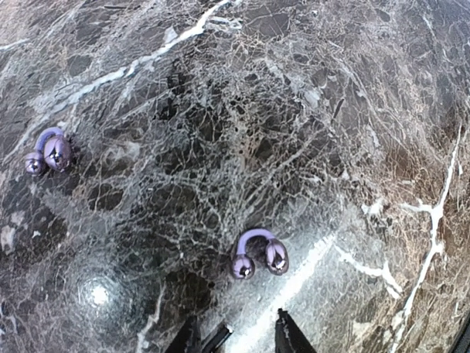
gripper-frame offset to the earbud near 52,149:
left 3.6 in / up 2.3 in / forward 1.7 in
